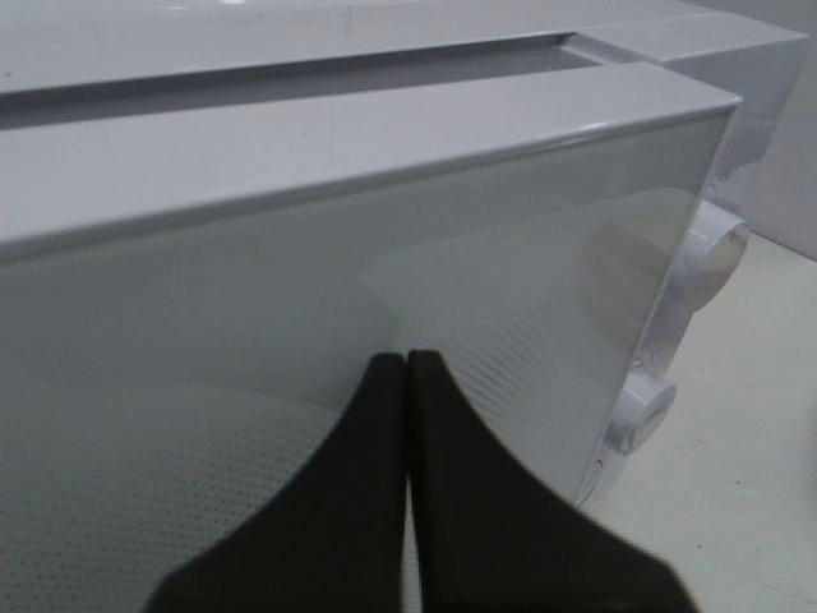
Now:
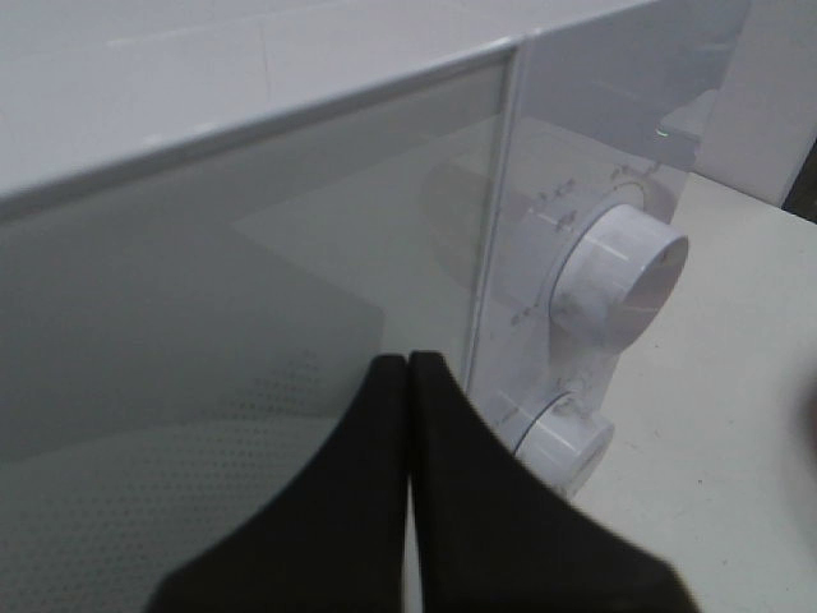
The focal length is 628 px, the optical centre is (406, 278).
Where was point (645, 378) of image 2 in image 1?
[690, 394]
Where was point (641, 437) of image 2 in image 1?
[686, 442]
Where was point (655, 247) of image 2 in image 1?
[726, 228]
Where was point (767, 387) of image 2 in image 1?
[802, 413]
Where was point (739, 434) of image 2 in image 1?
[775, 449]
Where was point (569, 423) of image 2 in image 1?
[641, 379]
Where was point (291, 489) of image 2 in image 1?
on the gripper
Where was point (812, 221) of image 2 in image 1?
out of view
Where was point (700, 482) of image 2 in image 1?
[738, 483]
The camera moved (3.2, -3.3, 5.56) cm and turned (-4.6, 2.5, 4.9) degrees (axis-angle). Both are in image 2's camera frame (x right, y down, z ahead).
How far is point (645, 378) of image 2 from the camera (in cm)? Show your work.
Match in image 1: (690, 394)
Lens distortion: small
Corrected for the turn = (690, 394) rotated by (4.6, -2.5, -4.9) degrees = (661, 318)
Shift in y = 318 − 378 = -60 px
Pixels from centre = 318 − 278 = 40 px
Depth = (focal length × move down − pixels from centre × move ahead) ÷ shift = (628 × (-3.3) − 40 × 5.56) ÷ (-60) = (-2072.4 − 222.4) ÷ (-60) = -2294.8 ÷ (-60) = 38.2 cm
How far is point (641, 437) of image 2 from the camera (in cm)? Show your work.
Match in image 1: (686, 442)
Lens distortion: small
Corrected for the turn = (686, 442) rotated by (4.6, -2.5, -4.9) degrees = (660, 364)
Shift in y = 364 − 437 = -73 px
Pixels from centre = 364 − 278 = 86 px
Depth = (focal length × move down − pixels from centre × move ahead) ÷ shift = (628 × (-3.3) − 86 × 5.56) ÷ (-73) = (-2072.4 − 478.16) ÷ (-73) = -2550.56 ÷ (-73) = 34.9 cm
